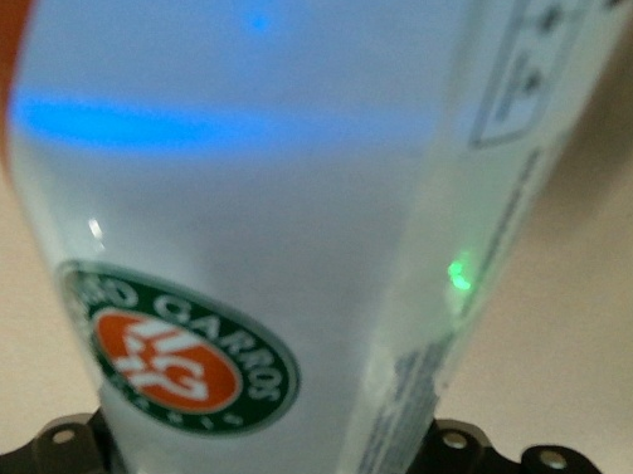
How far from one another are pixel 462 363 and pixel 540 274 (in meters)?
0.054

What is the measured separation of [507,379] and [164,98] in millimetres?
175

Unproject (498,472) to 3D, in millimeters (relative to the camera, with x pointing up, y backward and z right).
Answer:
(-51, -109, 40)

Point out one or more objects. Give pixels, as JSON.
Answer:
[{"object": "clear tennis ball can", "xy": [237, 199]}]

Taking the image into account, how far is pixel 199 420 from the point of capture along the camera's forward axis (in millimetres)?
87

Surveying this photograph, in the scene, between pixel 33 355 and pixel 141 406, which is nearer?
pixel 141 406

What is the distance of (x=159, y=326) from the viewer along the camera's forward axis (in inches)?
3.04

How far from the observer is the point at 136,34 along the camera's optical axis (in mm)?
72

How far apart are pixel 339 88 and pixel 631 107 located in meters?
0.076

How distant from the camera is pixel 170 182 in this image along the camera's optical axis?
73 mm

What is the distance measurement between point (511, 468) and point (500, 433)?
13.3 cm

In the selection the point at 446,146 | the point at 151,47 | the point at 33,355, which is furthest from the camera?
the point at 33,355

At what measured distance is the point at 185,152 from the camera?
7.4cm

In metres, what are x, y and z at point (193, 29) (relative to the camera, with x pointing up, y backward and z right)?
(0.031, -0.072, -0.019)

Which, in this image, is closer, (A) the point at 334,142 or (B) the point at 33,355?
(A) the point at 334,142

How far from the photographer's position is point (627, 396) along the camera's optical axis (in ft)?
0.667

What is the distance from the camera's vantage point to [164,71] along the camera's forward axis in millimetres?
74

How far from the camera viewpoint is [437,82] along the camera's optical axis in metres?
0.092
